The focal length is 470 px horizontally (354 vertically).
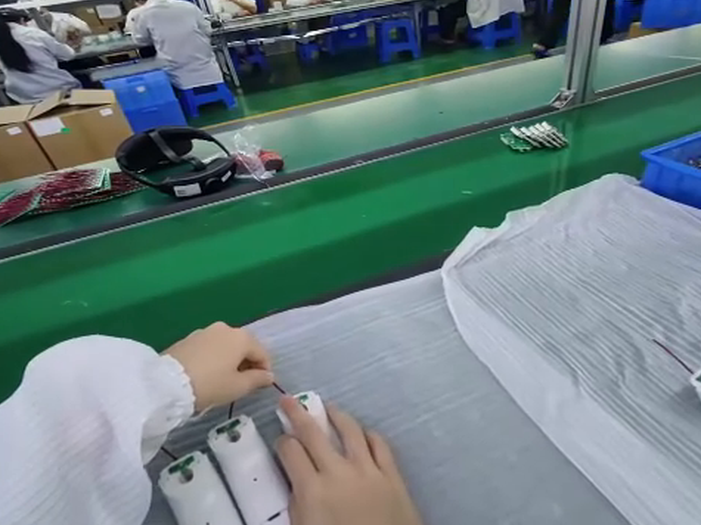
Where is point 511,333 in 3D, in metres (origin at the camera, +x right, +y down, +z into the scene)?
(0.140, 0.077, 0.466)

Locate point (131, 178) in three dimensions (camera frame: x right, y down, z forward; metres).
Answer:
(-0.413, -0.202, 0.826)

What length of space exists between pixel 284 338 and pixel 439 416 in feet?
0.500

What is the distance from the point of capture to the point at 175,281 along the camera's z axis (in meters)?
0.586

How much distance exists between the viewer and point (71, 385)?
11.04 inches

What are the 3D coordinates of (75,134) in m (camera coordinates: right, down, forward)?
(-1.069, -0.638, 1.626)

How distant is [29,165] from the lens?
1.619 metres

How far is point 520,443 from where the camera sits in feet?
1.299

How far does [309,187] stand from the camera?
744 mm

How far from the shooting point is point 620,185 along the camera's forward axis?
0.591 meters

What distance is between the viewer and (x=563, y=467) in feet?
1.251

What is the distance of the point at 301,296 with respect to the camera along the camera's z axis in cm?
54.9

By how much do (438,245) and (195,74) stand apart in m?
3.183

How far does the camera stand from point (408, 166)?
75.3cm
